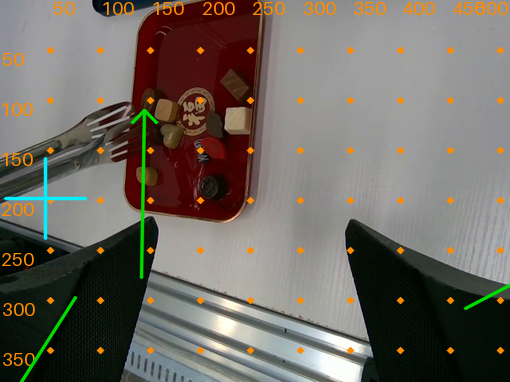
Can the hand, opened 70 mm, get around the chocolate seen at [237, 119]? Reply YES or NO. YES
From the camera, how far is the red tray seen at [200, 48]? 359 mm
